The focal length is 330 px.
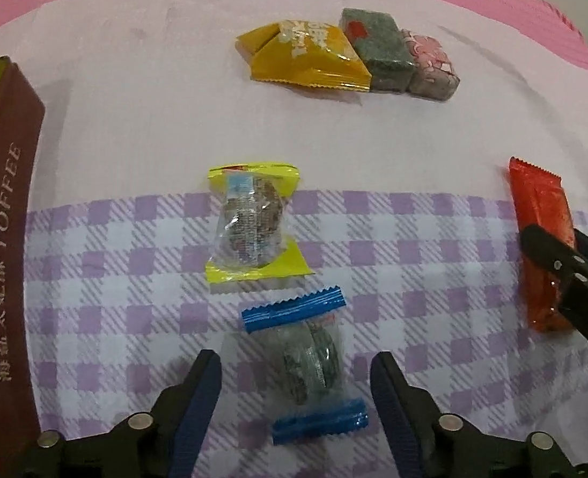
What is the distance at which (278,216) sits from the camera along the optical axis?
13.1 cm

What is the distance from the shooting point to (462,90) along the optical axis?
19.8 cm

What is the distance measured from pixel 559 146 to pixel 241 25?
261 millimetres

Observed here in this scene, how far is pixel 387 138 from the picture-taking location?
6.81 inches

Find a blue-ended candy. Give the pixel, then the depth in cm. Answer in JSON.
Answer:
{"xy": [306, 369], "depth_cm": 12.5}

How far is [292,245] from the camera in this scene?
0.434ft

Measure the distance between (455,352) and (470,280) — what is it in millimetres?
38

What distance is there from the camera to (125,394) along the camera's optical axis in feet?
0.39

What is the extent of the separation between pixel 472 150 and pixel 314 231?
119mm

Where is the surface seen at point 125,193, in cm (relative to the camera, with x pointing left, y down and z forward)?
(8.1, -2.4, 14.5)

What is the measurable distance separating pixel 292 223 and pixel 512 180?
146 mm

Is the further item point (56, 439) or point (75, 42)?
point (75, 42)

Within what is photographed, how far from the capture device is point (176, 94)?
0.17 meters

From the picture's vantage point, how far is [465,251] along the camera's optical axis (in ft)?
0.52

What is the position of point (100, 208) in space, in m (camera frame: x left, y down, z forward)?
(0.094, -0.017, 0.141)

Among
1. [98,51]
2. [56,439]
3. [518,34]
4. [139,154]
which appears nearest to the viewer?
[56,439]

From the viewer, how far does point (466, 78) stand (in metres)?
0.20

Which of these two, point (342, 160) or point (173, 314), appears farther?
point (342, 160)
